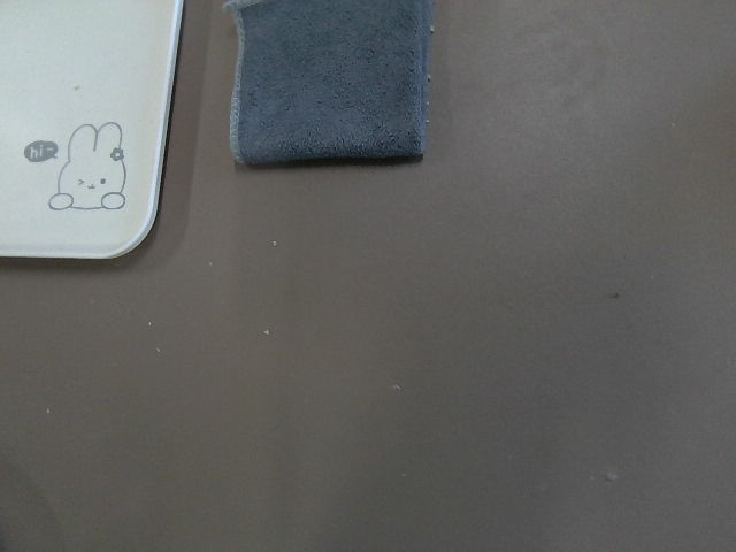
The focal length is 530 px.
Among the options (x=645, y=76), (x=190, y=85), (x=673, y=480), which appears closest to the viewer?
(x=673, y=480)

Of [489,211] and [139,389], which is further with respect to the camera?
[139,389]

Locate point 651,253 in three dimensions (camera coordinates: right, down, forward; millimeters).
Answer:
(154, -11, 290)

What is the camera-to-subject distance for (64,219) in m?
0.368

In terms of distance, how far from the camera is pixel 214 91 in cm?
36.6

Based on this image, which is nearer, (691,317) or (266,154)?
(691,317)

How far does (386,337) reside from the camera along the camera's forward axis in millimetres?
312

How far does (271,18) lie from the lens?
0.354m

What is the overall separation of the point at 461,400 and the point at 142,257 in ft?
0.742

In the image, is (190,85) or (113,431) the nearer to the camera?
(113,431)

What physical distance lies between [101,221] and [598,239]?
0.317 metres

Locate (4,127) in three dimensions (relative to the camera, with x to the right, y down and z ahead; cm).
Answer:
(-27.3, -11.0, 39.5)

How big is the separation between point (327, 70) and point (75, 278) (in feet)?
0.720

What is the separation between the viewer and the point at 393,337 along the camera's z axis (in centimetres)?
31.1

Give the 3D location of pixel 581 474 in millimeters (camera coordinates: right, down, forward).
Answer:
(111, 105, 278)

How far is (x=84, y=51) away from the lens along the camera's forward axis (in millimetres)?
393

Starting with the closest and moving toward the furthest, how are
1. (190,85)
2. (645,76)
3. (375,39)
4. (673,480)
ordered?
(673,480) < (645,76) < (375,39) < (190,85)

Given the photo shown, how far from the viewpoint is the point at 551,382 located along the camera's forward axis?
0.948 feet

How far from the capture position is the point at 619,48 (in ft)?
1.028

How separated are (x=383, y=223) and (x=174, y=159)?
0.154 meters

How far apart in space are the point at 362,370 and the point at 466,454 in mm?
74

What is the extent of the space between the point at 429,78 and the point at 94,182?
23.8 centimetres

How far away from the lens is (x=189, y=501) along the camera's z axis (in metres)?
0.318
